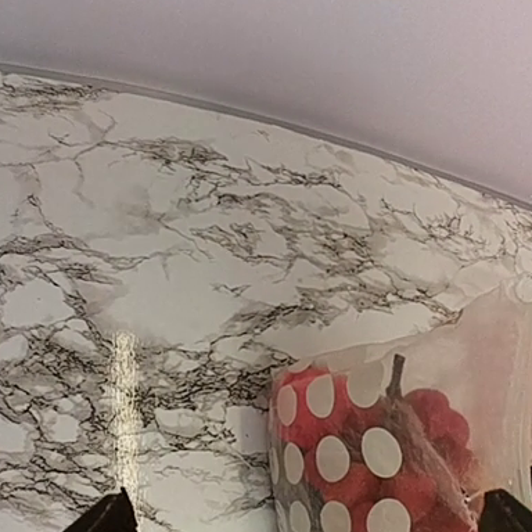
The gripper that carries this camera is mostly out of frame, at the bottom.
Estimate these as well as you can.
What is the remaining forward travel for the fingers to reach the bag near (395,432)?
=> About 12.7 cm, forward only.
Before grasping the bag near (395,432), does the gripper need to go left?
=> no
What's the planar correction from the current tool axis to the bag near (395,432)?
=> The gripper should go 5.1 cm right and 9.3 cm down.
